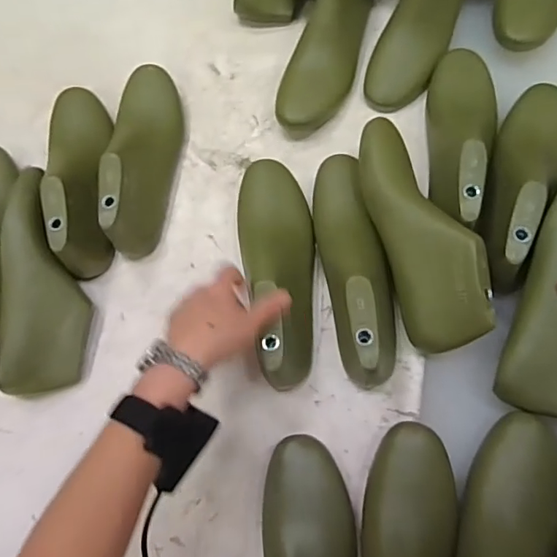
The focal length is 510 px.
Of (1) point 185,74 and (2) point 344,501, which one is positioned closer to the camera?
(2) point 344,501

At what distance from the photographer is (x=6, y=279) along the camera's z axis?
1.872 feet

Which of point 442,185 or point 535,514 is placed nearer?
point 535,514

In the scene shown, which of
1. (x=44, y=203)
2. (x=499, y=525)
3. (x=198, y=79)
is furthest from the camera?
(x=198, y=79)

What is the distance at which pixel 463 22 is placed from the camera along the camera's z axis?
0.680 metres

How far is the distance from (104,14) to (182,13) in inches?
4.98

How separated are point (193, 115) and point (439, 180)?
0.338m

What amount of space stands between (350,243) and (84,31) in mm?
550

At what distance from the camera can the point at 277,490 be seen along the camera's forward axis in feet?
1.658

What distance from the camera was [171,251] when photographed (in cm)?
62.7

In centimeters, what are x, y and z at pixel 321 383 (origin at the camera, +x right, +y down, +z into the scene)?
(4.6, 11.1, 55.2)

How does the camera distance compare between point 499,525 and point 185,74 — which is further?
point 185,74

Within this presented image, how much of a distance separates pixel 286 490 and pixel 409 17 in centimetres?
55.5

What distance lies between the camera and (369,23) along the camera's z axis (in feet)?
2.216

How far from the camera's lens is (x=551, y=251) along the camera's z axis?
0.487 metres

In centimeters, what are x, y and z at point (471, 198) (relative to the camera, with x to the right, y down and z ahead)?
(19.4, -8.2, 50.3)

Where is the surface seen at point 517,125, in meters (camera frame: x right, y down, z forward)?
(0.273, -0.175, 0.564)

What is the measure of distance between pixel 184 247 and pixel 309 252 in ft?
0.523

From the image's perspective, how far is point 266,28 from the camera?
706 mm

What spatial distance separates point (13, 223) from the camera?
1.880 ft

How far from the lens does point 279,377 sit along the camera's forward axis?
492mm

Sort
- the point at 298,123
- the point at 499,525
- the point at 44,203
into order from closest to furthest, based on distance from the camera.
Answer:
the point at 499,525 < the point at 44,203 < the point at 298,123

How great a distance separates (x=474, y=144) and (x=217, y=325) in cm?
31.4
